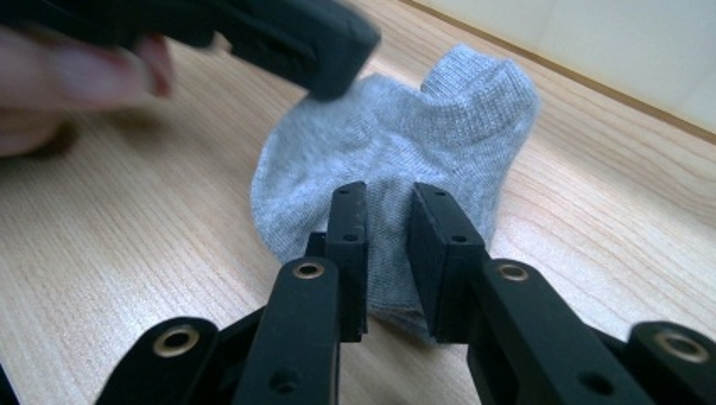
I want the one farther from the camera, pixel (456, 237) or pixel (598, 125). pixel (598, 125)
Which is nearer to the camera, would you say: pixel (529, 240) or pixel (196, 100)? pixel (529, 240)
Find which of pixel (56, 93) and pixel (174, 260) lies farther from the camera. pixel (174, 260)
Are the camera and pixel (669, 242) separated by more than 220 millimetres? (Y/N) N
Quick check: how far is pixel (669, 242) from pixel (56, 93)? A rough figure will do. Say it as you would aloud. one hundred eighty-one millimetres
